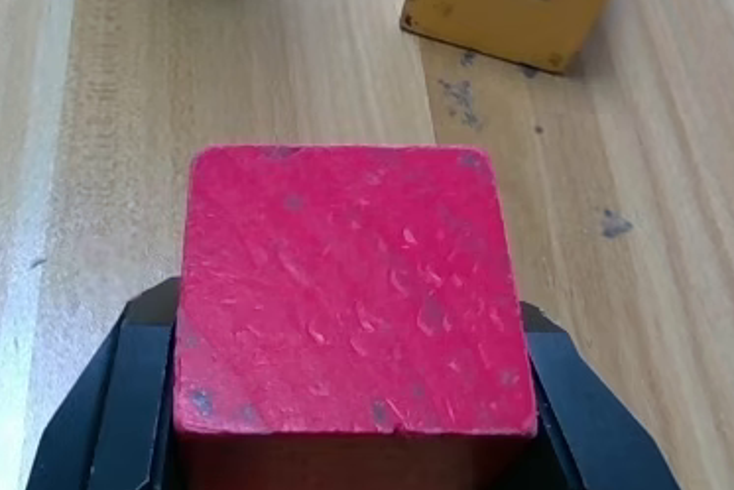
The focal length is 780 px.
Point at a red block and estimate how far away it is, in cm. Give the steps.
Location: (353, 367)
Edge pixels: (178, 332), (522, 335)
Apparent size = √((522 − 178)² + (335 − 332)²) = 344 px
Actual size ≈ 4.1 cm
Depth = focal length × actual size ÷ apparent size = 780 × 4.1 ÷ 344 = 9.3 cm
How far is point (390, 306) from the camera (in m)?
0.094
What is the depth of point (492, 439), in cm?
8.8
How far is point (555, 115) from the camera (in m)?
0.175
